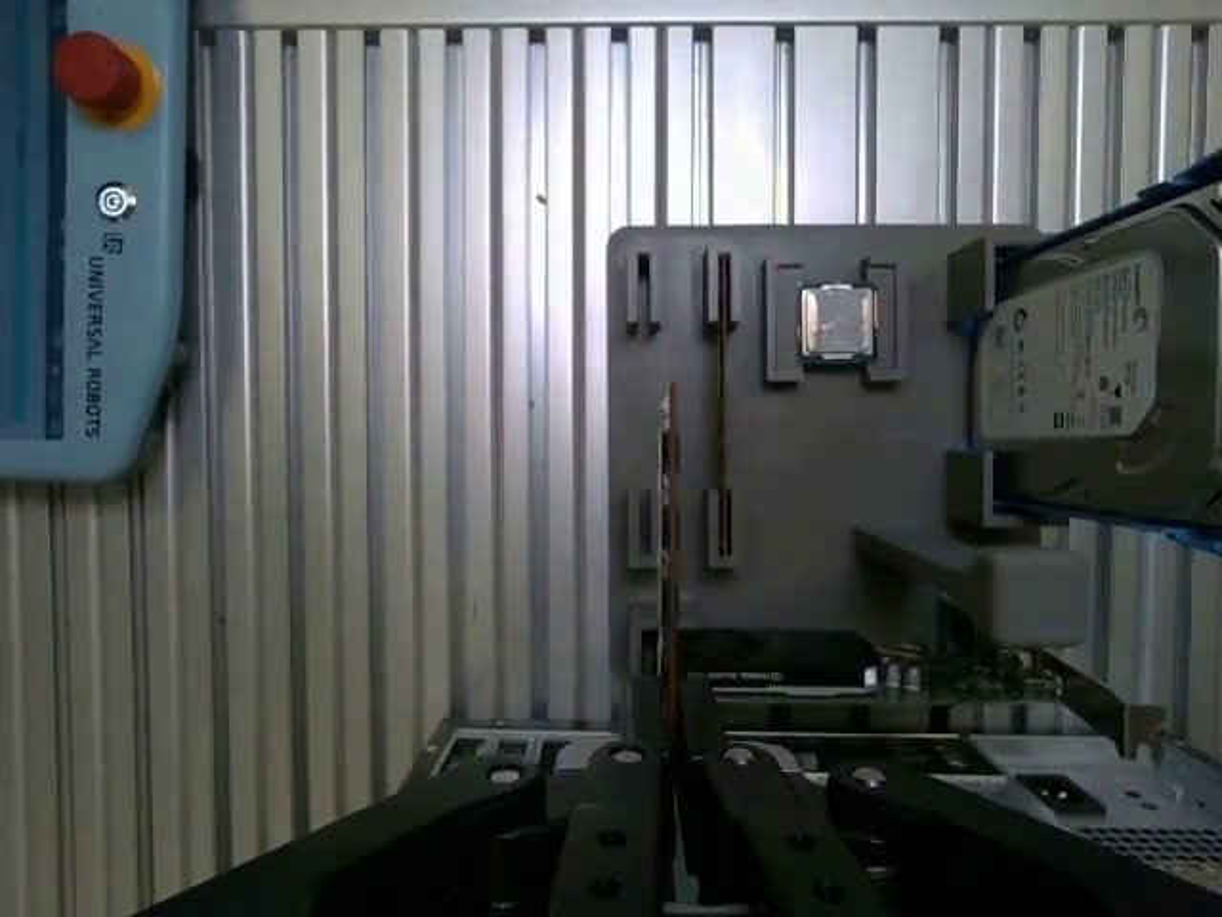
Which sits in front relative to the camera, the blue teach pendant at (86,230) or the blue bracket at (1158,197)? Answer in a sentence.
It looks like the blue bracket is nearer.
Width of the small square silver chip at (839,321) please. A rough figure will do. Tell me briefly.
3 cm or so.
How much is the distance from the blue bracket at (1158,197) to the grey fixture plate at (821,518)? A rough figure will do. Tell me briefly.
Approximately 18 cm.
What is the Euclidean distance between the blue teach pendant at (86,230) and the small square silver chip at (839,321)? A rough figure will do. Answer in a sentence.
It comes to 33 cm.
What's the distance to the grey fixture plate at (821,518) from the camera position? A rough figure will do. Tell me briefly.
36 cm, roughly.
